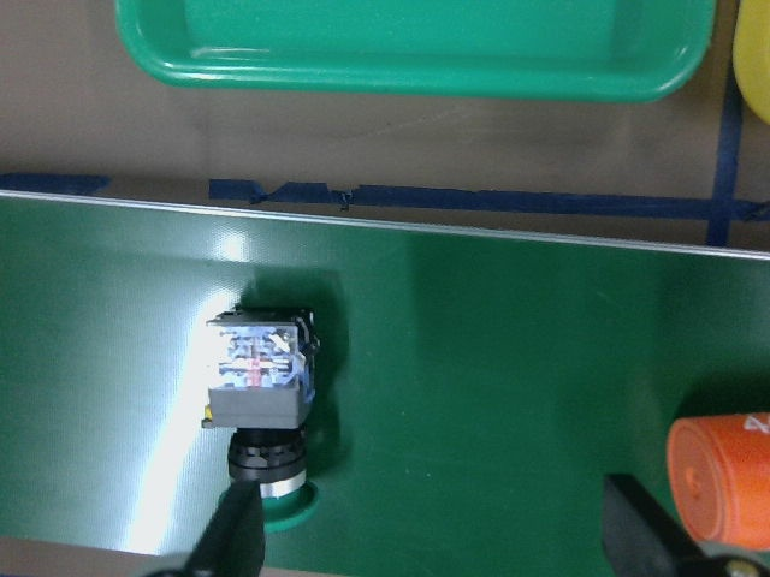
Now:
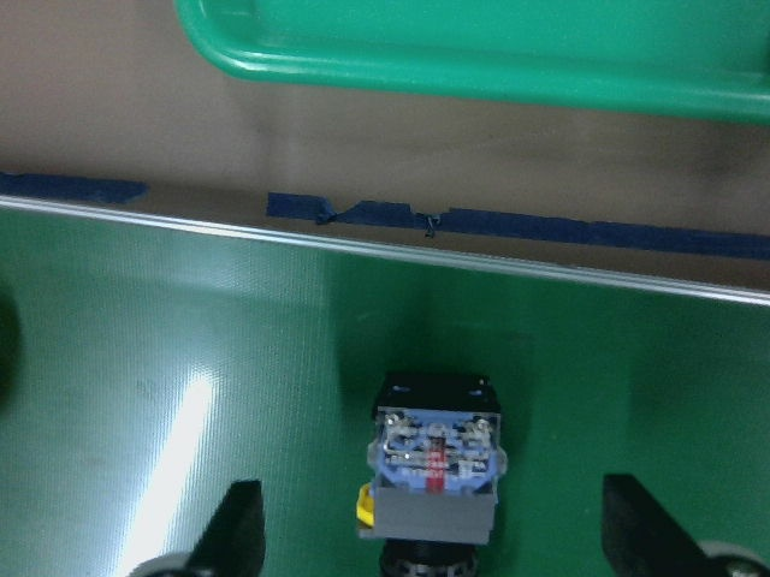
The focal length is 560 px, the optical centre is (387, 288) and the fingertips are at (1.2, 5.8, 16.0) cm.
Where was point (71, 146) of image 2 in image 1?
[45, 148]
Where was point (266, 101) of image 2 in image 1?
[202, 103]
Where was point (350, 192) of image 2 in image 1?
[277, 176]
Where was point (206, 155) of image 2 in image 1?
[156, 150]
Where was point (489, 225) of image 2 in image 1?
[392, 197]
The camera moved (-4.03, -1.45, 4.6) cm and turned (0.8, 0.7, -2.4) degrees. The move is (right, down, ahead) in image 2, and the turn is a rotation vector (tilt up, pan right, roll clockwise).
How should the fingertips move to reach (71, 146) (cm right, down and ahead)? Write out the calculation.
Same point in image 1: (45, 148)
Lens distortion: small
Corrected for the turn = (45, 148) rotated by (-0.8, -0.7, 2.4) degrees = (43, 141)
Parallax in x = 43 - 71 = -28 px
Pixels from centre = 43 - 387 = -344 px
Depth = (focal length * move right - pixels from centre * move ahead) / parallax = (560 * (-4.03) - (-344) * 4.6) / (-28) = (-2256.8 - (-1582.4)) / (-28) = -674.4 / (-28) = 24.1 cm
Right of the camera = (x - centre x) * depth / focal length = (71 - 387) * 24.1 / 560 = -13.6 cm
Down from the camera = (y - centre y) * depth / focal length = (146 - 288) * 24.1 / 560 = -6.1 cm
Offset = (right, down, depth) - fingertips = (-13.6, -6.1, 24.1) - (1.2, 5.8, 16.0) = (-14.8, -11.9, 8.1) cm
Between the fingers? no
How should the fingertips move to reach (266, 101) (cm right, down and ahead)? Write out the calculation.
Same point in image 1: (202, 103)
Lens distortion: small
Corrected for the turn = (202, 103) rotated by (-0.8, -0.7, 2.4) degrees = (203, 103)
Parallax in x = 203 - 266 = -63 px
Pixels from centre = 203 - 387 = -184 px
Depth = (focal length * move right - pixels from centre * move ahead) / parallax = (560 * (-4.03) - (-184) * 4.6) / (-63) = (-2256.8 - (-846.4)) / (-63) = -1410.4 / (-63) = 22.4 cm
Right of the camera = (x - centre x) * depth / focal length = (266 - 387) * 22.4 / 560 = -4.8 cm
Down from the camera = (y - centre y) * depth / focal length = (101 - 288) * 22.4 / 560 = -7.5 cm
Offset = (right, down, depth) - fingertips = (-4.8, -7.5, 22.4) - (1.2, 5.8, 16.0) = (-6.0, -13.3, 6.4) cm
Between the fingers? no
